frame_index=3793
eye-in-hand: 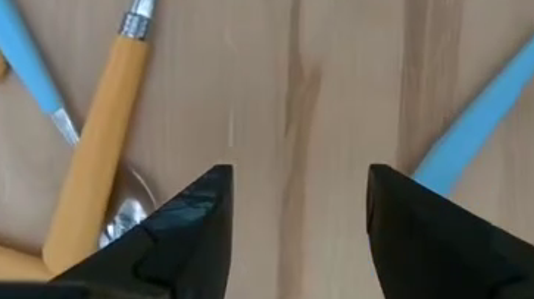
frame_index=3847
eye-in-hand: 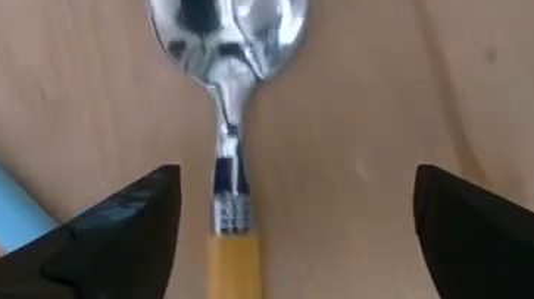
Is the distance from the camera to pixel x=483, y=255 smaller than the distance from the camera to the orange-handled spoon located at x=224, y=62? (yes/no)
Yes.

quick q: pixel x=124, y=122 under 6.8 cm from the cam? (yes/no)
No.

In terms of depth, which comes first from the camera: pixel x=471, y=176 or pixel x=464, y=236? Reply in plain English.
Between pixel x=471, y=176 and pixel x=464, y=236, the one closer to the camera is pixel x=464, y=236.

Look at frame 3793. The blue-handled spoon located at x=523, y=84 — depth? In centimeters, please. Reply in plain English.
The depth at the blue-handled spoon located at x=523, y=84 is 19.7 cm.

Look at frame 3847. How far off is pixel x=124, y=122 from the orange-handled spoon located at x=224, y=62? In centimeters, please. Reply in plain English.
Going straight from the orange-handled spoon located at x=224, y=62 to pixel x=124, y=122 covers 3.3 cm.

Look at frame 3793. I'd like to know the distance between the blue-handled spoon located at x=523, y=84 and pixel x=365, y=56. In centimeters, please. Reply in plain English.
The estimated distance from pixel x=365, y=56 to the blue-handled spoon located at x=523, y=84 is 6.6 cm.

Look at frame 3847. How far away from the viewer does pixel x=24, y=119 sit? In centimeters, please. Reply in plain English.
In camera coordinates, pixel x=24, y=119 has a depth of 12.8 cm.

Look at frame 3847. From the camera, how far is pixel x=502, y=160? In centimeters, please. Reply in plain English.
Pixel x=502, y=160 appears at a camera distance of 12.2 cm.

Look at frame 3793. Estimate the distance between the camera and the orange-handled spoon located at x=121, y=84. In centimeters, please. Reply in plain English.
The orange-handled spoon located at x=121, y=84 lies at roughly 18.1 cm from the camera.

